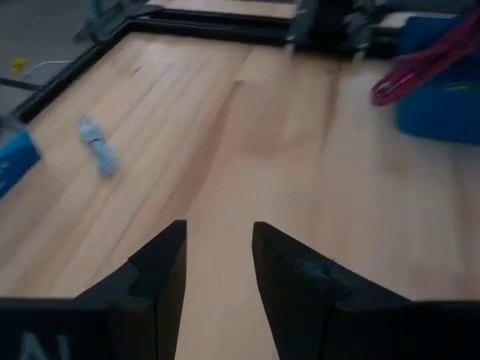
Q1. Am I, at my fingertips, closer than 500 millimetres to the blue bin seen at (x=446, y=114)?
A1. yes

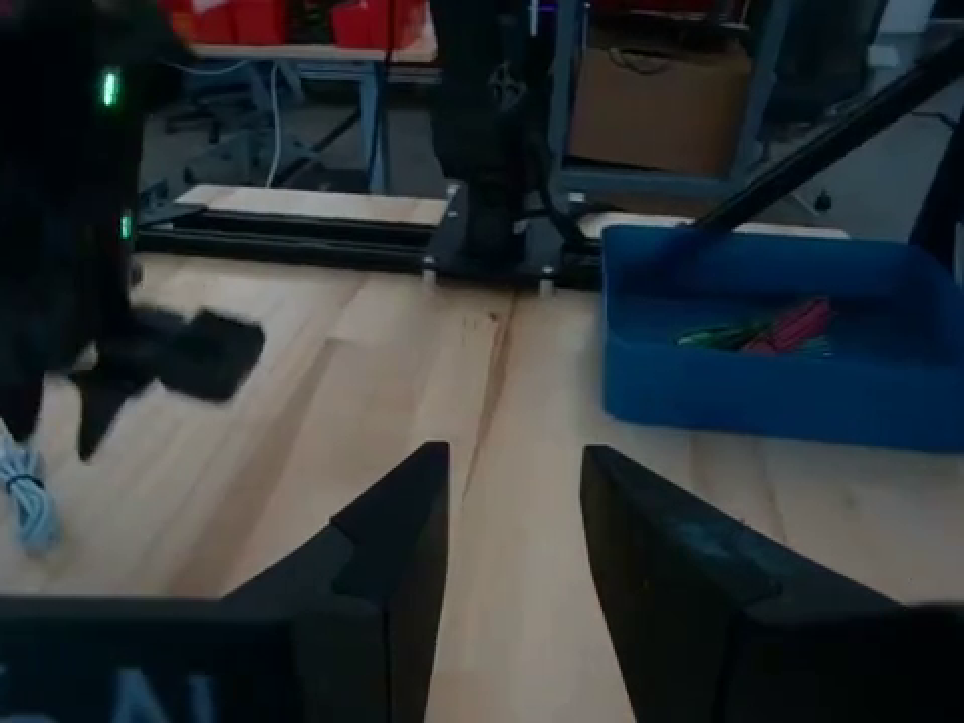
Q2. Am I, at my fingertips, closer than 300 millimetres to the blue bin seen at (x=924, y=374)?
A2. no

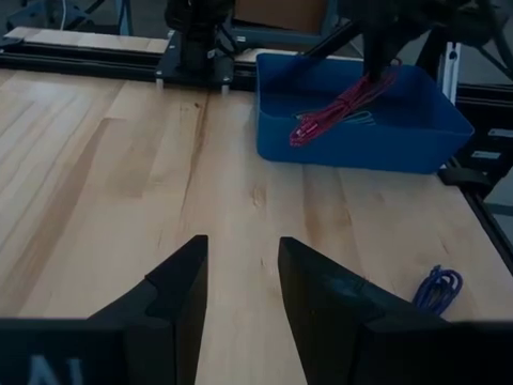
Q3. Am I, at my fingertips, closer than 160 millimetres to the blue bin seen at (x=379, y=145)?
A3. no

